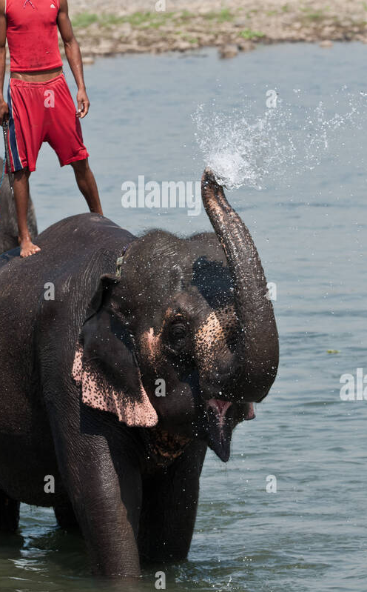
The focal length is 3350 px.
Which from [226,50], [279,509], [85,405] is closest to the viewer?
[85,405]

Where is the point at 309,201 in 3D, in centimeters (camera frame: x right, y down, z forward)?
(112, -84, 2964)

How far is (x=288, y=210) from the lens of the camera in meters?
29.0

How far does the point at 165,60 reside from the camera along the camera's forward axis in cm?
4538

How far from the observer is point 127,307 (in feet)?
39.2

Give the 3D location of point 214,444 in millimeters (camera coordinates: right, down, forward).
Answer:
(107, 505, 11388)

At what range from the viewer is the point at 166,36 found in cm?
4737

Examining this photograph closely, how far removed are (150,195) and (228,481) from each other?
41.1ft

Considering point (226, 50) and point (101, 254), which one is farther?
point (226, 50)

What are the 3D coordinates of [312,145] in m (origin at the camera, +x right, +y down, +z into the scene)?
(1.37, -1.59, 35.42)

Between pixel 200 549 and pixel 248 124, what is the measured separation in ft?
71.7

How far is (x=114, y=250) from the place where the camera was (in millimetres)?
12763

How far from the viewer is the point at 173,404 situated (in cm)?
1167

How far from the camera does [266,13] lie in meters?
50.2

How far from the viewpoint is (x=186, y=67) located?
145 feet

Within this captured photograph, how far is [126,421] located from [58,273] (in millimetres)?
1251

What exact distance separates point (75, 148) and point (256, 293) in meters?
4.80

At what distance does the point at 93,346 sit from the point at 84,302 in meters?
0.48

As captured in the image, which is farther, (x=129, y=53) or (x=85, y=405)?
(x=129, y=53)

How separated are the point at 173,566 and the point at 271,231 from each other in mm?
13689

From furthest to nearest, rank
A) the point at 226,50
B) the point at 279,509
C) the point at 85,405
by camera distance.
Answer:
the point at 226,50
the point at 279,509
the point at 85,405

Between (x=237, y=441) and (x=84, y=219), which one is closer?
(x=84, y=219)

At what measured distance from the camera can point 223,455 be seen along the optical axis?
11.3 metres
